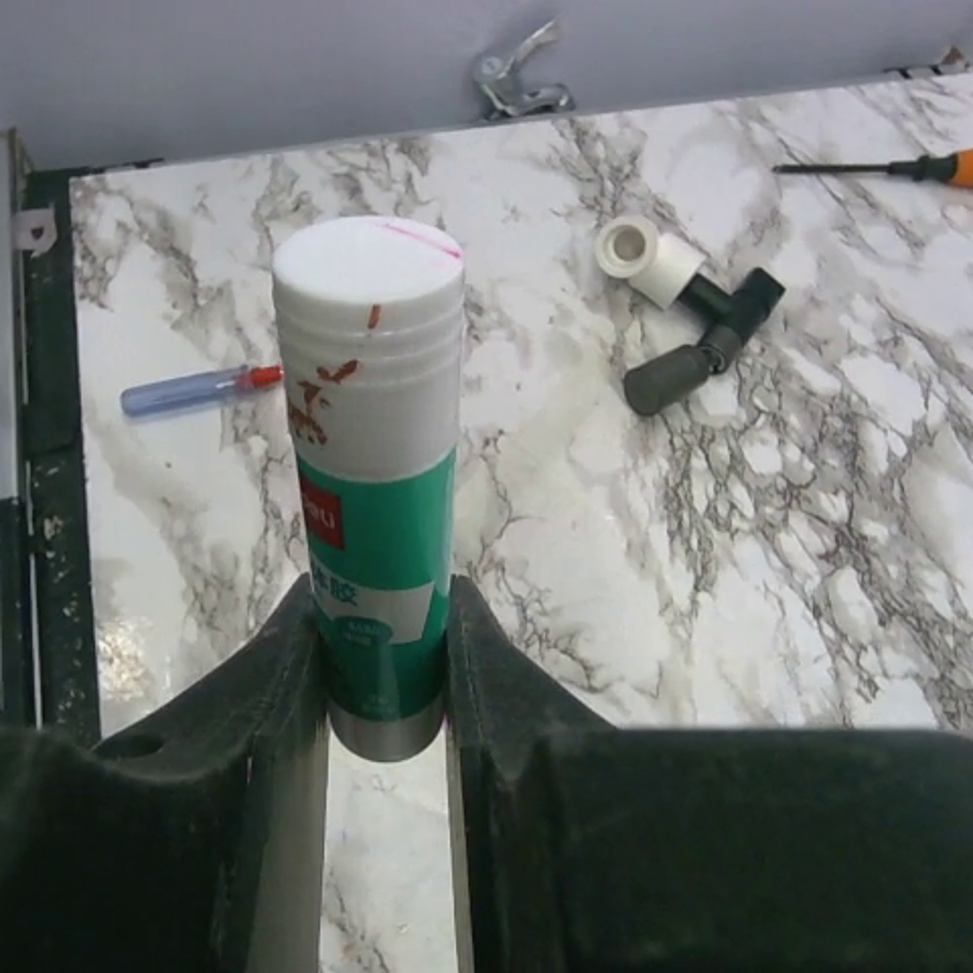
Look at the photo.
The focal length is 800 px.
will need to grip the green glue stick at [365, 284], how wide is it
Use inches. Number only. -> 0.7
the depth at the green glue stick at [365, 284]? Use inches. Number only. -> 2.9
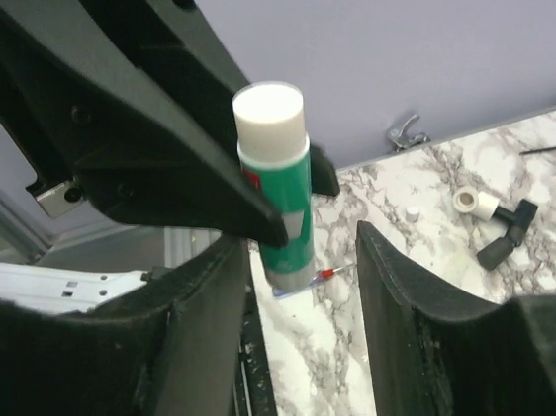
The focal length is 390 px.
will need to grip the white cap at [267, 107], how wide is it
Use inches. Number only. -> 0.7
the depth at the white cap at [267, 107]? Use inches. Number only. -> 3.8
